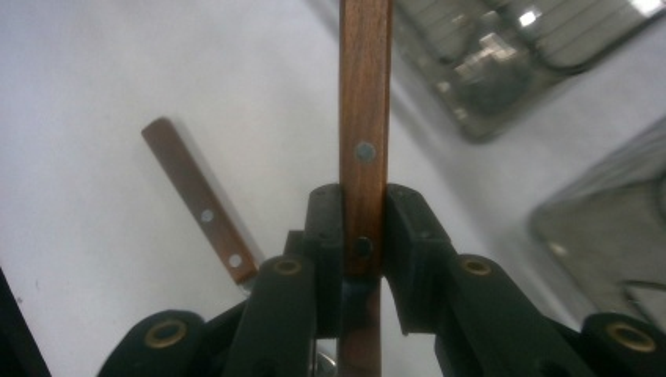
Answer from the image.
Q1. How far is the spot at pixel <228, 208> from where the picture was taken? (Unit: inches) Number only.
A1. 7.1

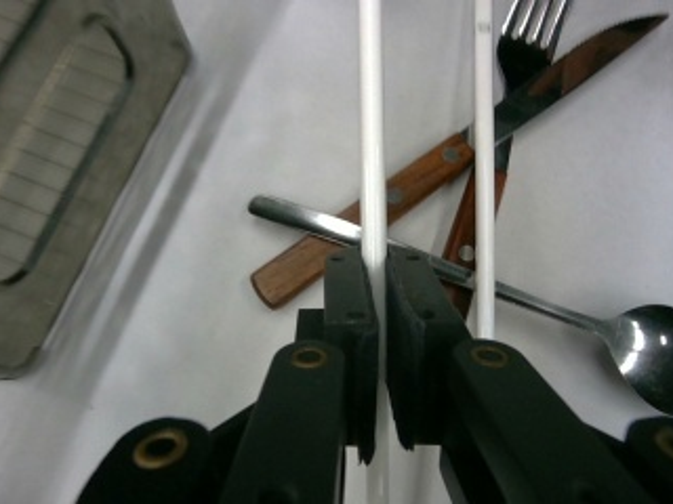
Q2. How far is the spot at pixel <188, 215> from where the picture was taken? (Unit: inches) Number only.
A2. 7.1

